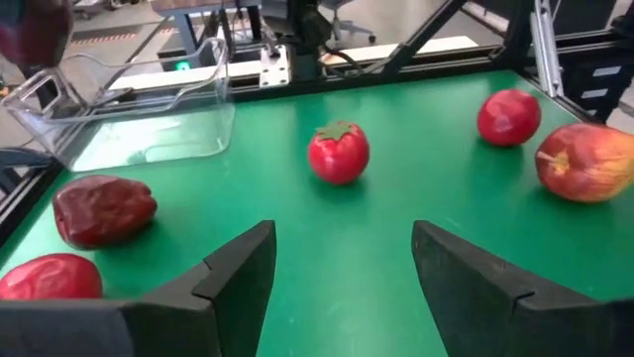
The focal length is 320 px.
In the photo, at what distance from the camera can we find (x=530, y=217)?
31.3 centimetres

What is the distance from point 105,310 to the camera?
35 millimetres

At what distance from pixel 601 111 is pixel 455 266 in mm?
756

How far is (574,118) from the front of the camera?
42.9 centimetres

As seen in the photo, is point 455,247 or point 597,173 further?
point 597,173

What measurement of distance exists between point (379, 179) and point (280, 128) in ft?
0.586

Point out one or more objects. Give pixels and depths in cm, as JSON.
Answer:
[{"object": "red-yellow apple", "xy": [586, 162], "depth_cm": 28.0}, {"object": "small red strawberry-like fruit", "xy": [338, 152], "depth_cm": 33.2}]

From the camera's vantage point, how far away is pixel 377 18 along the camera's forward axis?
3.386 metres

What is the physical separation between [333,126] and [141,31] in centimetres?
431.8

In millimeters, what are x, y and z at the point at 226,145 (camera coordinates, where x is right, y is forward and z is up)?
(-128, 441, 50)

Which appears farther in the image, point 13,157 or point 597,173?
point 13,157

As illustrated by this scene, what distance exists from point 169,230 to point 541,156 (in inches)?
15.37

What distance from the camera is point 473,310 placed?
0.072 metres

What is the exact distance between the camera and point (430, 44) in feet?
2.088

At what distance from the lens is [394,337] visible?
24.1 cm

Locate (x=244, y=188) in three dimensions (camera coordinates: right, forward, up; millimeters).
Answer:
(-89, 381, -9)

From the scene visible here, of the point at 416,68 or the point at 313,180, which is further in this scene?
the point at 416,68

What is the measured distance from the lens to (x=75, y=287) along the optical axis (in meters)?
0.245
